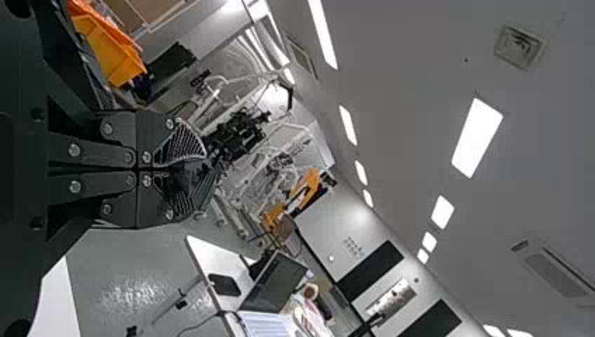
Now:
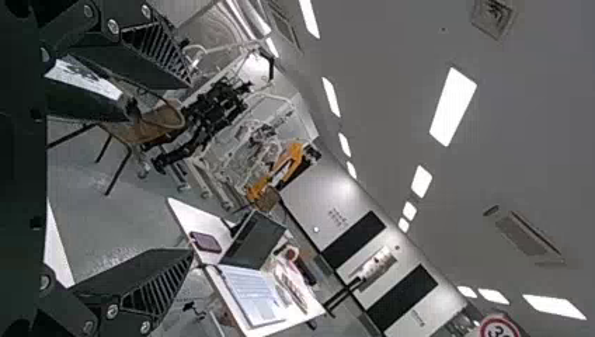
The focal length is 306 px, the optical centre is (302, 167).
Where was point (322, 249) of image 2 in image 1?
[337, 280]
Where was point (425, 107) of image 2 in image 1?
[447, 137]
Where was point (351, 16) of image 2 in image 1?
[369, 47]
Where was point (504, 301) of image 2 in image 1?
out of view
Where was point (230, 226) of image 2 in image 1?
[249, 264]
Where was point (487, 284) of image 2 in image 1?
[517, 325]
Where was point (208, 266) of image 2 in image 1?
[227, 313]
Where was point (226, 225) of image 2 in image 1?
[245, 263]
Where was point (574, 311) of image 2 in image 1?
out of view
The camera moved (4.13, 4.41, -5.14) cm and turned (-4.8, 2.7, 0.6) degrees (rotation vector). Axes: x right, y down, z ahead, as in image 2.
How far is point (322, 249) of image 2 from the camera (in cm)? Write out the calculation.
Same point in image 1: (337, 280)
Lens distortion: small
Without the rotation = (337, 280) rotated by (4.8, -2.7, -0.6) degrees = (323, 251)
Parallax in y = 251 - 249 = 2 px, too small to triangulate
Depth by eye ≈ 809.3 cm
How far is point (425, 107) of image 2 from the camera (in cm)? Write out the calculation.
Same point in image 1: (447, 137)
Lens distortion: small
Without the rotation = (447, 137) rotated by (4.8, -2.7, -0.6) degrees = (431, 110)
Parallax in x = 431 - 425 = 6 px, too small to triangulate
Depth by eye ≈ 345.2 cm
